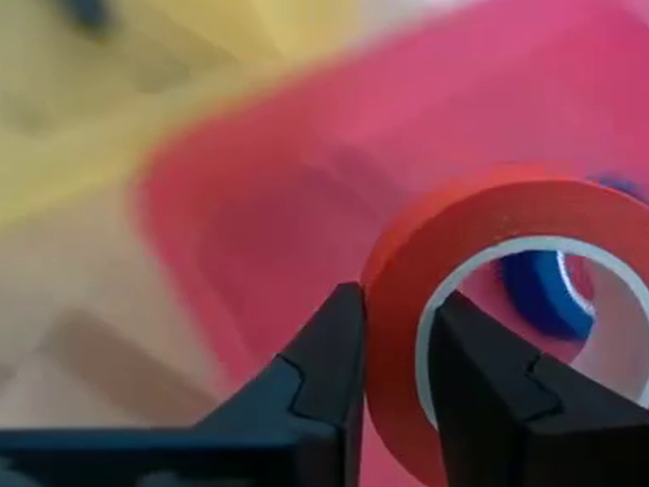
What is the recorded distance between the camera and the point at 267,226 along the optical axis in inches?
8.03

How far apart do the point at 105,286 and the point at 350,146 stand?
101 mm

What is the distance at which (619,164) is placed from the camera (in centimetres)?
23.7

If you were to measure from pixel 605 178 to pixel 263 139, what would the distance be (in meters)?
0.148

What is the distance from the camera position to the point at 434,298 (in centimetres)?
9.6

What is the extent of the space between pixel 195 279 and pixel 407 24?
13.4 centimetres

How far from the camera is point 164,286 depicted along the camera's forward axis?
19.5 cm

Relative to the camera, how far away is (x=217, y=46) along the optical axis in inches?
8.26

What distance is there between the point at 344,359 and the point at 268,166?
14.1cm

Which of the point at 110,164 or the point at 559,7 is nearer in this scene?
the point at 110,164

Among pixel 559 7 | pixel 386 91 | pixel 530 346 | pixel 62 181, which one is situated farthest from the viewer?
pixel 559 7

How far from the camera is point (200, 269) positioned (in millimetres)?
198

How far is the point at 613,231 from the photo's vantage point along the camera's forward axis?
96 millimetres

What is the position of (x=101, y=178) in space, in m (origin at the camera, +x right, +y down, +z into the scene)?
(-0.077, -0.023, 0.195)

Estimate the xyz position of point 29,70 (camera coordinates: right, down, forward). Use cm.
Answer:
(-10.3, -6.0, 19.6)

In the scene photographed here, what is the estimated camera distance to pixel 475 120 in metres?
0.226

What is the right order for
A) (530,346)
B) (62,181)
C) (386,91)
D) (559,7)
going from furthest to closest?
(559,7), (386,91), (62,181), (530,346)

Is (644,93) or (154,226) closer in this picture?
(154,226)

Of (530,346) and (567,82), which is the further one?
(567,82)

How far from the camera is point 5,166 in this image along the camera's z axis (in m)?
0.190

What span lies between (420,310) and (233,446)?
0.065 meters

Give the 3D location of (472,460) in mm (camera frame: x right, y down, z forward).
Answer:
(22, 32, 81)

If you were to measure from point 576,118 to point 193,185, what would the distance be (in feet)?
0.540
